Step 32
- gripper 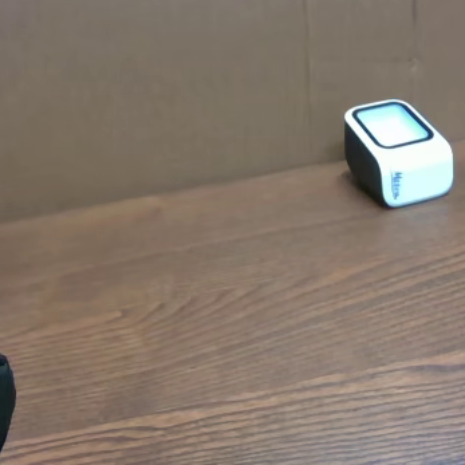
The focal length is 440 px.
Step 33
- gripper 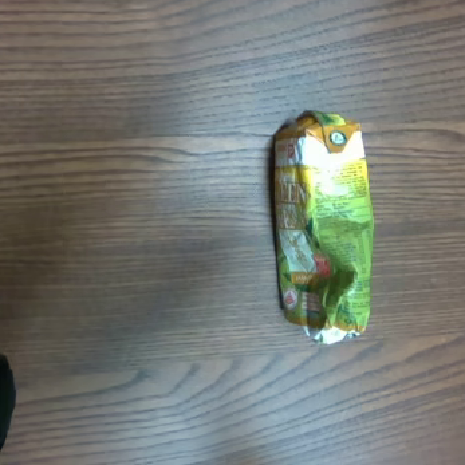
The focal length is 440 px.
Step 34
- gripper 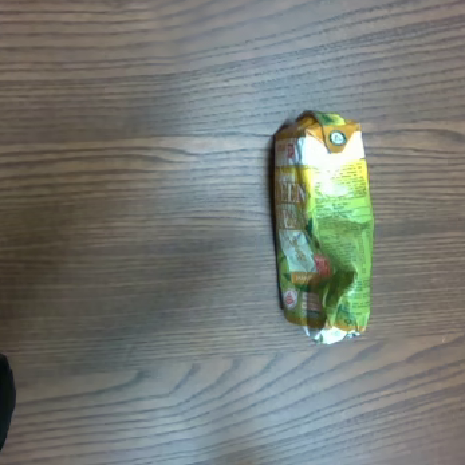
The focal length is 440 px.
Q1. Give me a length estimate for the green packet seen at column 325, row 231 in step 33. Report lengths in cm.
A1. 14.4 cm

